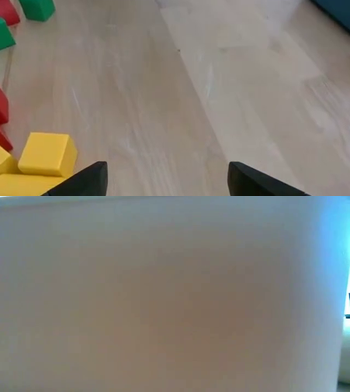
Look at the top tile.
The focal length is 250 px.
1. how far to the yellow blocks at (48, 152) from the fingertips
Roughly 0.105 metres.
